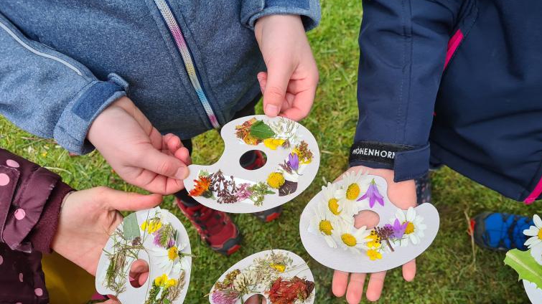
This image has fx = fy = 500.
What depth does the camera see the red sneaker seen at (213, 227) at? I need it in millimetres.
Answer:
Approximately 847 mm.
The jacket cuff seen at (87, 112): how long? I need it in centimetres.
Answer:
Somewhere around 9.7 cm.
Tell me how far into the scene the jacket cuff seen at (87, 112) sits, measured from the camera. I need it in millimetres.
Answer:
Looks like 544 mm.
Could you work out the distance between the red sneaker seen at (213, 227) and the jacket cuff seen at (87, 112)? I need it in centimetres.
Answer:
It comes to 34.1 cm.
